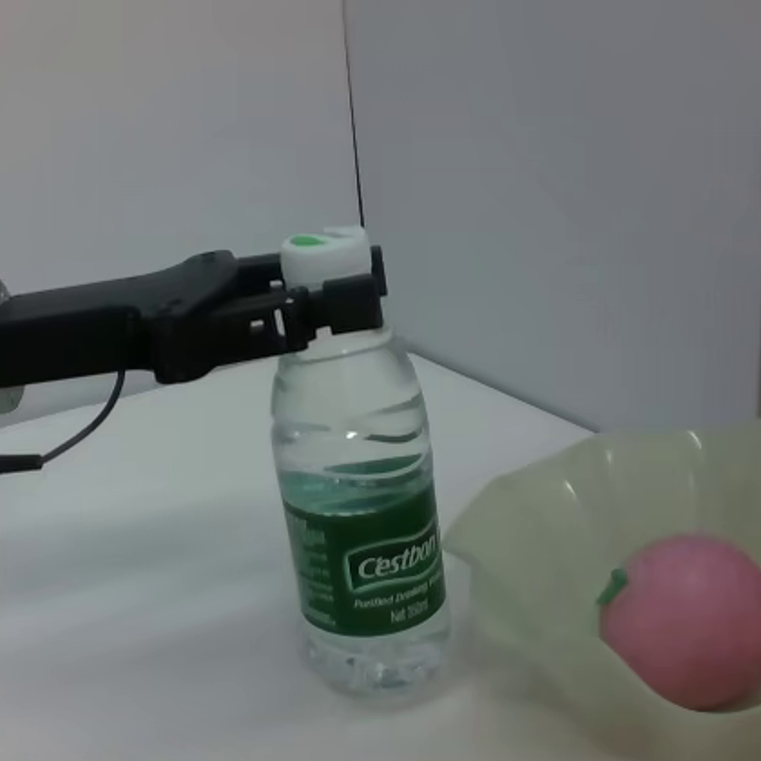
The fruit plate at (540, 539) appears at a camera distance of 47.7cm.
The physical width of the bottle at (352, 439) comes out to 5.8cm.
